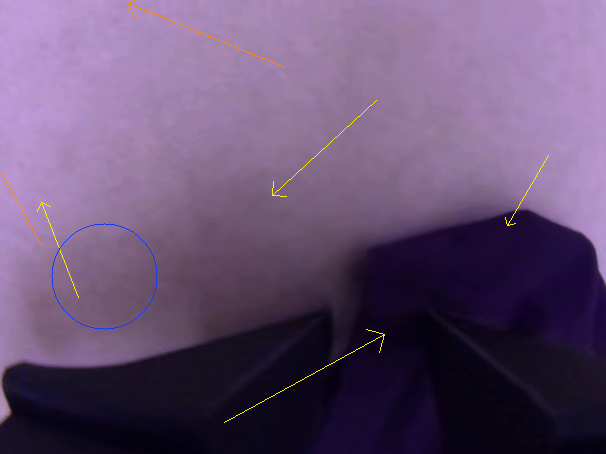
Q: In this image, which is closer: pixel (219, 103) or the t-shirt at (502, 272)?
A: pixel (219, 103)
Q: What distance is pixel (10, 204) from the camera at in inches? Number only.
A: 3.2
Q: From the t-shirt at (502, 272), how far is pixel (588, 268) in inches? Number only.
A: 1.9
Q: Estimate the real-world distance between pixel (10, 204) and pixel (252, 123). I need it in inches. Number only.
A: 2.3
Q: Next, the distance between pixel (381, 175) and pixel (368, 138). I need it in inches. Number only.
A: 0.4
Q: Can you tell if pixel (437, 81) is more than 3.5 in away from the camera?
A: yes
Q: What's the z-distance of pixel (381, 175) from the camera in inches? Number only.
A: 4.4
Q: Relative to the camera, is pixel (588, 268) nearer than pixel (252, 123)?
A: no
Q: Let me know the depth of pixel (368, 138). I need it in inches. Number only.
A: 4.3
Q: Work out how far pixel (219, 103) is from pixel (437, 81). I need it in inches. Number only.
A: 2.3
